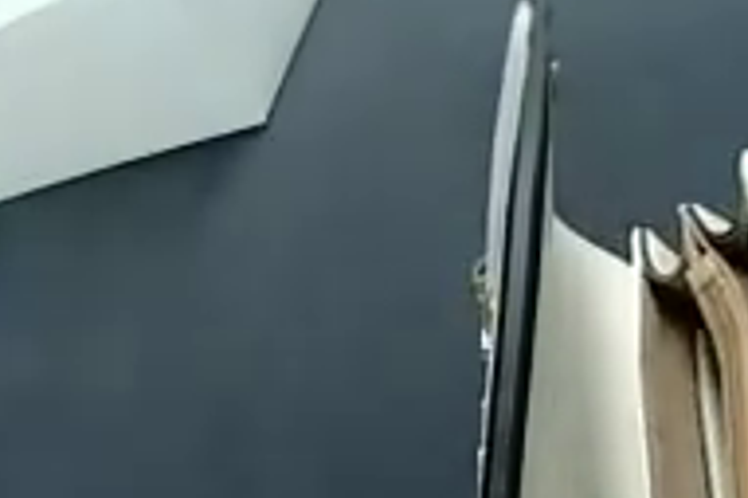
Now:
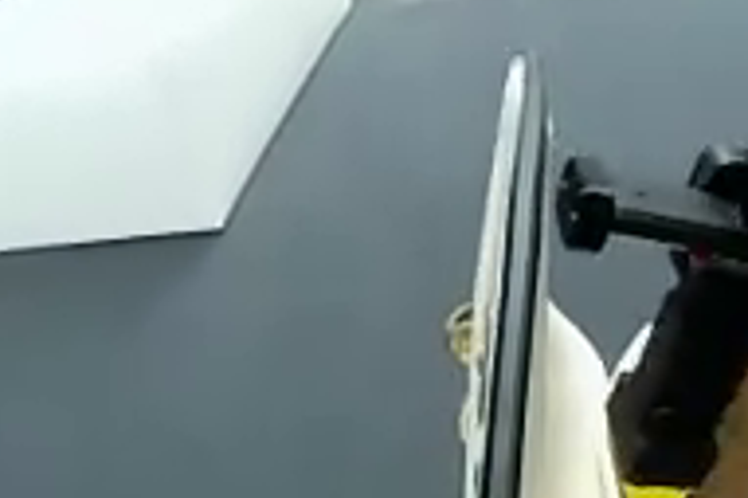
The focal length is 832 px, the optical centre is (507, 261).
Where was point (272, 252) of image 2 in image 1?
[318, 139]
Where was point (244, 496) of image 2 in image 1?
[314, 399]
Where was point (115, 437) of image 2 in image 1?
[178, 356]
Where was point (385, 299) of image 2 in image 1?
[440, 174]
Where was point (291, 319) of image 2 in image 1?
[345, 208]
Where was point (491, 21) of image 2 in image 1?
out of view
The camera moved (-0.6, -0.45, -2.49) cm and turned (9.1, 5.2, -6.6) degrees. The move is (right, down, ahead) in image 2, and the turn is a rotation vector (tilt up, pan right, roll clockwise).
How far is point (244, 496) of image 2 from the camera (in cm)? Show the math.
Match in image 1: (314, 399)
Lens distortion: too large to triangulate
Depth ≈ 38.1 cm
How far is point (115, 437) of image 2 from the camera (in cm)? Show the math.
Match in image 1: (178, 356)
Lens distortion: too large to triangulate
Depth ≈ 42.3 cm
